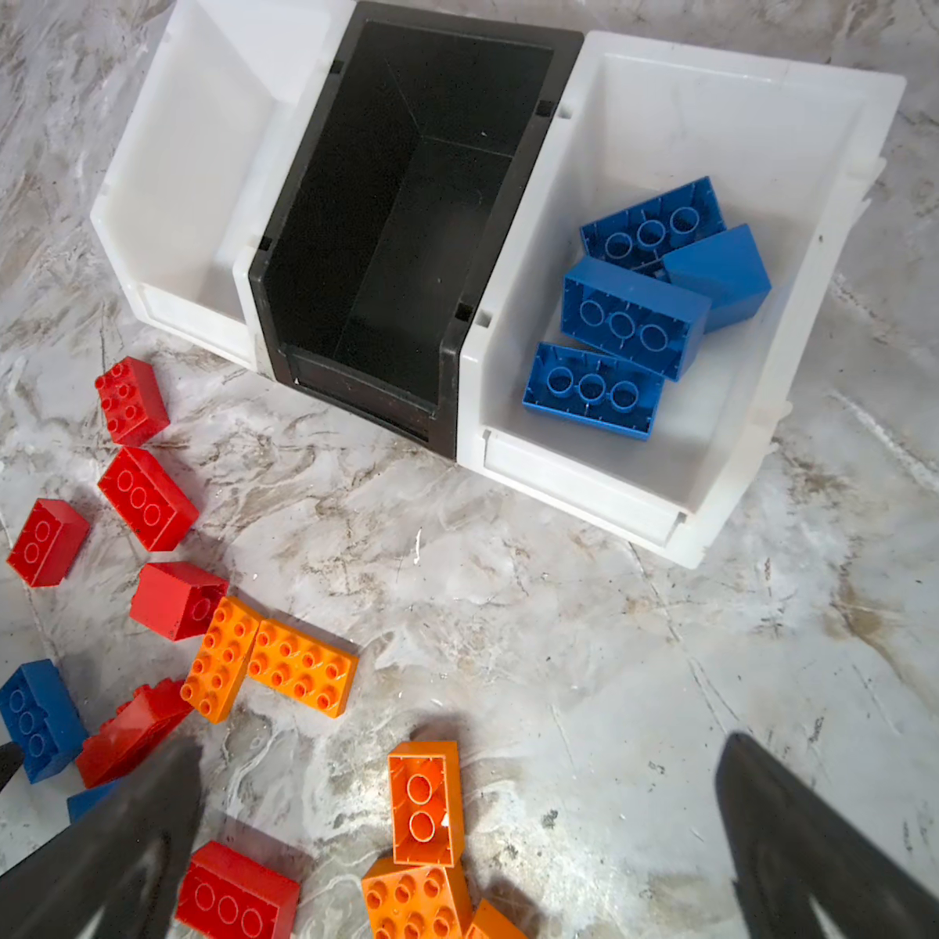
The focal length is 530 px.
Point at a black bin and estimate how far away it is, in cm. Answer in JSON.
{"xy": [379, 246], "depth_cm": 32.7}
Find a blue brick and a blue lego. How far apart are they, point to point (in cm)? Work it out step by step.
Blue brick: at (630, 314), depth ≈ 23.7 cm
Blue lego: at (593, 389), depth ≈ 26.4 cm
Offset in the image plane ≈ 3.0 cm
Depth offset = 26.4 - 23.7 = 2.7 cm
Distance = sqrt(offset in the image plane^2 + depth offset^2) = sqrt(3.0^2 + 2.7^2) = 4.0 cm
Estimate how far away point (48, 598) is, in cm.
38.1
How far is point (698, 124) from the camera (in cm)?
22.9
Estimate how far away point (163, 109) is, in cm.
30.6
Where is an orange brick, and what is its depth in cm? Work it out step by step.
Pixel: (421, 764)
Opposite edges: (391, 806), (462, 802)
Apparent size = sqrt((462 - 391)^2 + (806 - 802)^2) = 71 px
Physical size ≈ 3.6 cm
Depth = focal length * physical size / apparent size = 530 * 3.6 / 71 = 26.9 cm
